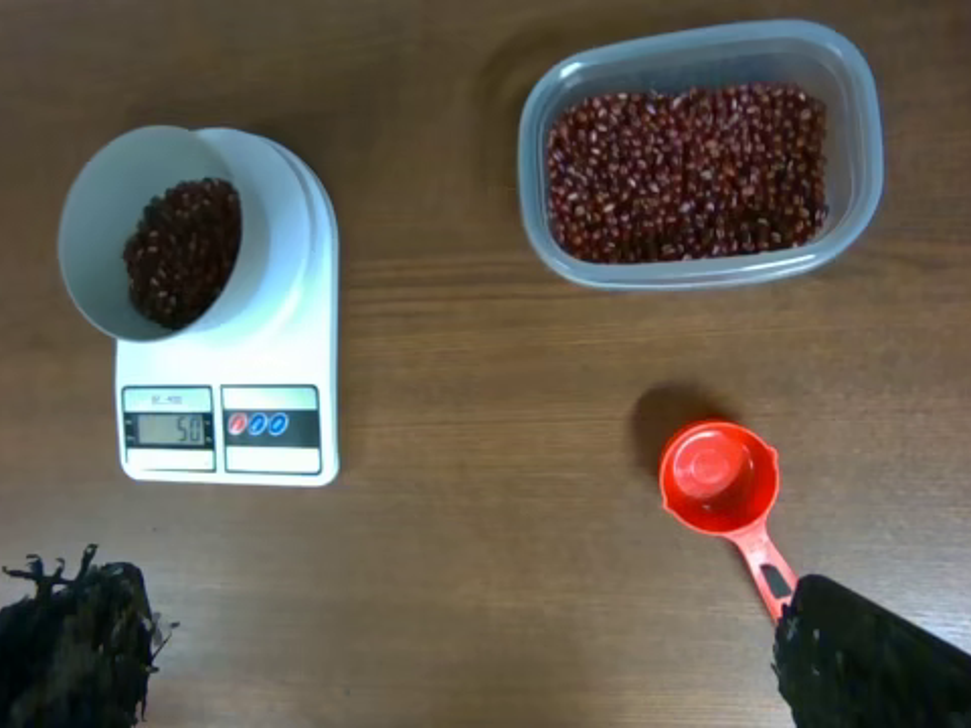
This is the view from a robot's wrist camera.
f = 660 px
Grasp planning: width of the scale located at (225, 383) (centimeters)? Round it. 14 cm
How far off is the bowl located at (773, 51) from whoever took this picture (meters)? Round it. 0.31 m
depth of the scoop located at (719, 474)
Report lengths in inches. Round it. 14 in
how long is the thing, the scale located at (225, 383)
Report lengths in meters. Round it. 0.21 m
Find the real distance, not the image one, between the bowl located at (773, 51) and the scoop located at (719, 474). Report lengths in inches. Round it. 8 in
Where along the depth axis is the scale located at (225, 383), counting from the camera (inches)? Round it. 16 in
